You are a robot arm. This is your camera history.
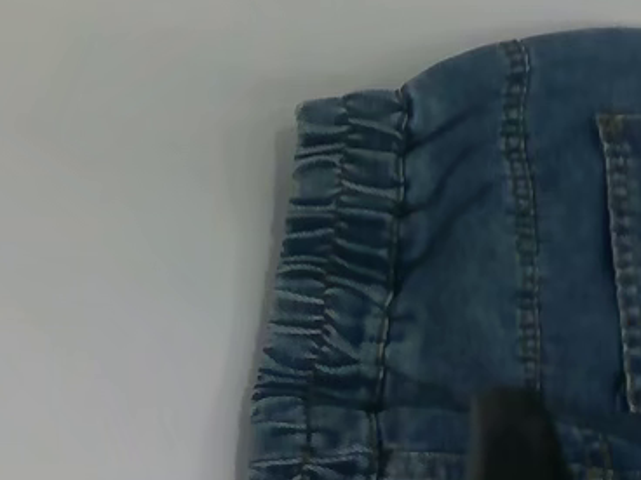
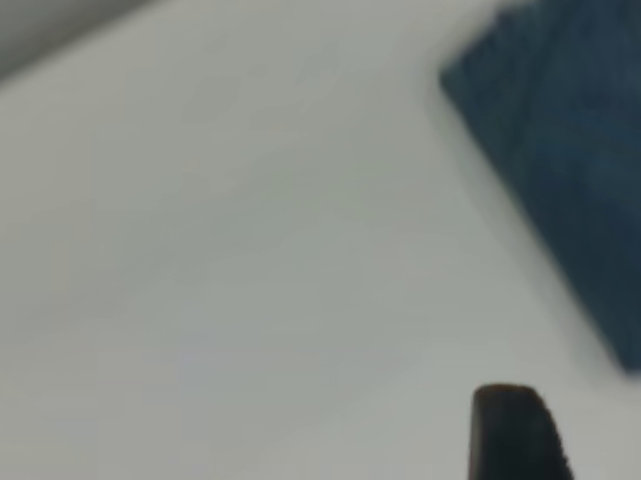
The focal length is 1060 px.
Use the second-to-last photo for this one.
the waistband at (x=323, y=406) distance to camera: 35 centimeters
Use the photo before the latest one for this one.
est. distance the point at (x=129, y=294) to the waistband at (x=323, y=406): 8 centimeters
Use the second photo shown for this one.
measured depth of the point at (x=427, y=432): 57 centimeters
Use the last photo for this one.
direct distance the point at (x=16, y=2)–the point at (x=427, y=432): 41 centimeters
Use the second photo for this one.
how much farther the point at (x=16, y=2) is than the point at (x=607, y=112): 15 centimeters
